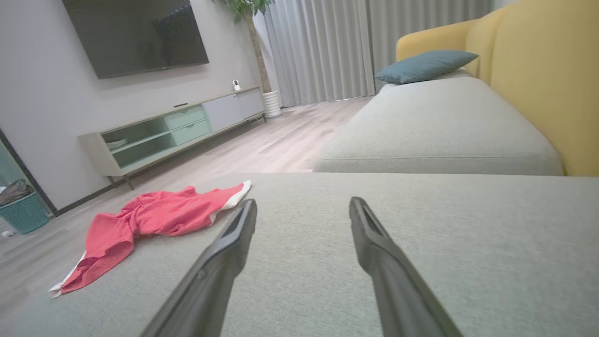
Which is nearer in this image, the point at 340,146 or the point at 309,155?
the point at 340,146

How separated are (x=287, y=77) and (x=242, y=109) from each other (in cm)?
153.7

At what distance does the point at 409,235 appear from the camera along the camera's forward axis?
0.247 metres

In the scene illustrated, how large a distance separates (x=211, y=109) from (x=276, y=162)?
1.254 m

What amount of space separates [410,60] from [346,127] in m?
1.150

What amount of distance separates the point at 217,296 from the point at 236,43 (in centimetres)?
382.3

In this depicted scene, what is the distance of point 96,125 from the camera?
74.57 inches

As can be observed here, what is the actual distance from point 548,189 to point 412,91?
94.2cm

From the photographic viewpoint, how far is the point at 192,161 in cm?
224.8

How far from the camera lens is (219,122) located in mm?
2559

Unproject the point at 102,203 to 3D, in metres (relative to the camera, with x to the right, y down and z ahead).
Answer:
(-1.511, 0.126, 1.728)

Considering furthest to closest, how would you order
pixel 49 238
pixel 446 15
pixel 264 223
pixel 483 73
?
pixel 446 15
pixel 49 238
pixel 483 73
pixel 264 223

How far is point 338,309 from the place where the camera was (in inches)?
7.64

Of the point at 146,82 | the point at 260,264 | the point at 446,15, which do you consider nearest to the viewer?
the point at 260,264

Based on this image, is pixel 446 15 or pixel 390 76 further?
pixel 446 15

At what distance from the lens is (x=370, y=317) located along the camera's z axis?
0.181 metres

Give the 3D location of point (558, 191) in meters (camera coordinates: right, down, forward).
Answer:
(0.313, 0.005, 0.264)

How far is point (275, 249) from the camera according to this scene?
0.278 metres

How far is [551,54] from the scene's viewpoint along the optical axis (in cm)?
52.6

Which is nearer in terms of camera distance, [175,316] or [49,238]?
[175,316]

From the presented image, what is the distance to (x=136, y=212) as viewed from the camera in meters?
0.392

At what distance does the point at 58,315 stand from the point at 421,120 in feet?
2.717

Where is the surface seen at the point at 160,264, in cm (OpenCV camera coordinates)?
(-19.0, 10.5, 31.2)
